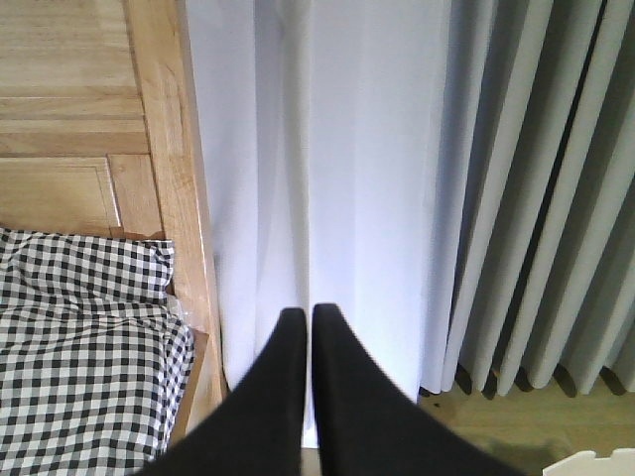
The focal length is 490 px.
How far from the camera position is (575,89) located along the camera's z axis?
88.5cm

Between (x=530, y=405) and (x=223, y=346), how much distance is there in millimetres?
830

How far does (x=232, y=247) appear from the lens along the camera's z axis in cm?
91.7

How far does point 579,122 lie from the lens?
905 millimetres

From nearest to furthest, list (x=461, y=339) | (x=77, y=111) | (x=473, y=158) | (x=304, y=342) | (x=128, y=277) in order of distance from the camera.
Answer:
1. (x=304, y=342)
2. (x=77, y=111)
3. (x=128, y=277)
4. (x=473, y=158)
5. (x=461, y=339)

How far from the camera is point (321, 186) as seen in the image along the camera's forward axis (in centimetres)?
83.1

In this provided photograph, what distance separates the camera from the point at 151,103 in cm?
69.5

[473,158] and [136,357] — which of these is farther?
[473,158]

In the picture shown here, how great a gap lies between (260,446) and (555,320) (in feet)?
4.15

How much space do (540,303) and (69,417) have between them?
1.04 metres

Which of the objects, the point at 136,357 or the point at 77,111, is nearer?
the point at 136,357

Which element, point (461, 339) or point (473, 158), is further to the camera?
point (461, 339)

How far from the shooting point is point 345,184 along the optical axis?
86.5 centimetres

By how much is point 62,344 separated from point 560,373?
4.121ft

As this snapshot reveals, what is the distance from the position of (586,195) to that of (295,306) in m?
0.65

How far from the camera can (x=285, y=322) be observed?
4.16 inches

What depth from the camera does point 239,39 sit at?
0.80m

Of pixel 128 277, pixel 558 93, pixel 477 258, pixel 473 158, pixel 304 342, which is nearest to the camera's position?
pixel 304 342

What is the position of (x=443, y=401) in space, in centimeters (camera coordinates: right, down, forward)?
(35.3, 47.6, 128.6)

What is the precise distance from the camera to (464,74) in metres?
0.87

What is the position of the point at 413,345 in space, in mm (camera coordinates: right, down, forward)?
(213, 257, 990)

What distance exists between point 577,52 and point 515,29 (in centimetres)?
11.8

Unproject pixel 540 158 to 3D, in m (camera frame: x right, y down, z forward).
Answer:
(0.449, -0.115, 0.954)
